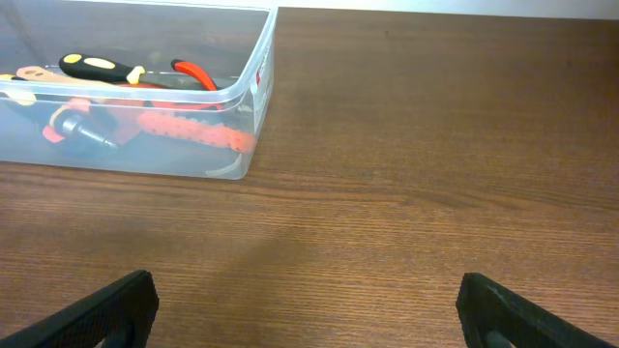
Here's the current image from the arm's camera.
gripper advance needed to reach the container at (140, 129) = 6 inches
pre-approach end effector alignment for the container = left 5 inches, up 0 inches
